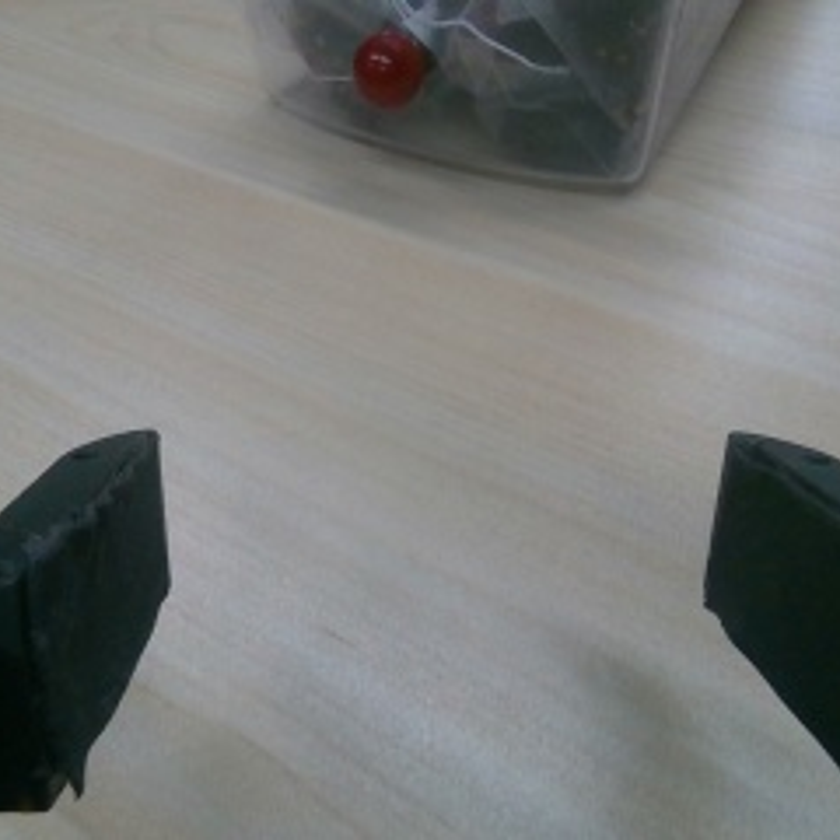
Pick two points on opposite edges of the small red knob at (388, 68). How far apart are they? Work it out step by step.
True size ~ 1.8 cm
Opposite edges: (355, 68), (428, 68)
Size in pixels = 428 - 355 = 73 px
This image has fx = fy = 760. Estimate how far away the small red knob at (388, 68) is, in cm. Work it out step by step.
Depth = focal length * true size / size in pixels = 760 * 1.8 / 73 = 18.7 cm
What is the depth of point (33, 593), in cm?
6.4
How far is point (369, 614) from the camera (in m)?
0.13
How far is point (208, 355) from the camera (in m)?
0.17
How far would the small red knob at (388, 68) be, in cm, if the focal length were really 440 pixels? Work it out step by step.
Depth = focal length * true size / size in pixels = 440 * 1.8 / 73 = 10.8 cm
